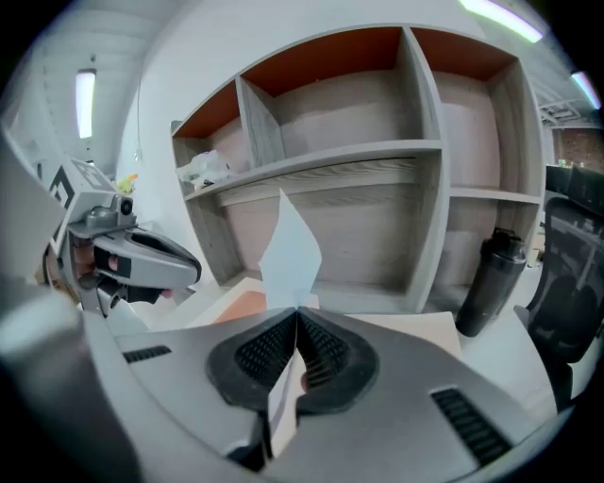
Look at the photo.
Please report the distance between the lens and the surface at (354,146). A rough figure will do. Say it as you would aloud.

Seven inches.

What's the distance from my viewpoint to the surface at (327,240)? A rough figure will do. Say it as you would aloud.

Sixteen inches.

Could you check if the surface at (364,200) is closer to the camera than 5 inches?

No.

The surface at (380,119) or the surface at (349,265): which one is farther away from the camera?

The surface at (349,265).

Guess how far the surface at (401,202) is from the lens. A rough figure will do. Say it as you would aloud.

Eleven inches.

